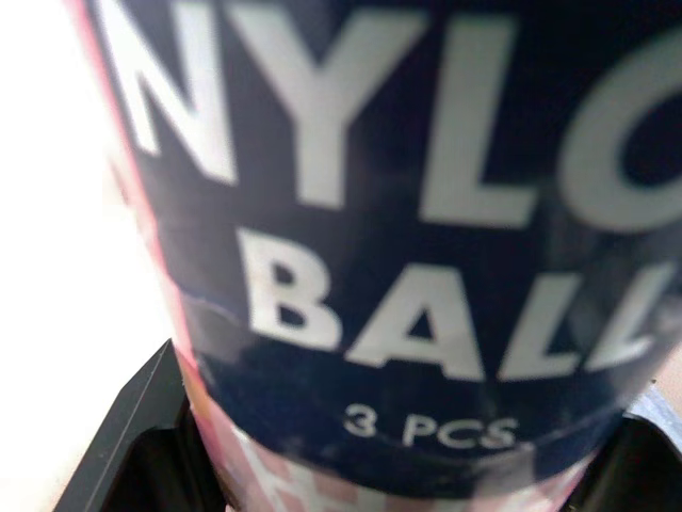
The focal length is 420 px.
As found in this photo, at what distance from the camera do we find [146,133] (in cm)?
4.1

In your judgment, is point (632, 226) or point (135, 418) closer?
point (632, 226)

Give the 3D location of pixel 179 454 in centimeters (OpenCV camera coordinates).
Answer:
(-2.4, 3.0, 6.1)

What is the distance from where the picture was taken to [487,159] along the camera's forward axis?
0.04m

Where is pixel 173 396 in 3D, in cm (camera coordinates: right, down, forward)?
(-2.6, 2.2, 6.3)

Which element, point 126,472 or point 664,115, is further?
point 126,472

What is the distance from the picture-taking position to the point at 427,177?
3.6 cm

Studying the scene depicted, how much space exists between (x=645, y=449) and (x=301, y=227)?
61 mm

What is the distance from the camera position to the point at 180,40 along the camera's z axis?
0.04 metres

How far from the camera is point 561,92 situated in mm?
32

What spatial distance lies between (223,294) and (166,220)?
1.0 cm

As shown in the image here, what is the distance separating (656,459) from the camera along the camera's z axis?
0.06m

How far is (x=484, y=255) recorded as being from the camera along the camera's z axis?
0.126 feet

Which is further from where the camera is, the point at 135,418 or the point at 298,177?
the point at 135,418

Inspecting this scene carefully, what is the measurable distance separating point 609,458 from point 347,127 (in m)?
0.07

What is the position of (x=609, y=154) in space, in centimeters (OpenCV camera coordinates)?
(2.2, -0.8, 3.5)

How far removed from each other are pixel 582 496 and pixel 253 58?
0.08m

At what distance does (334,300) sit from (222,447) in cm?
3.3

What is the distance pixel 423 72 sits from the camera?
32mm

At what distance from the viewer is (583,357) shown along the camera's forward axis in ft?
0.15

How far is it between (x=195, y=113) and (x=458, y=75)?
23 millimetres
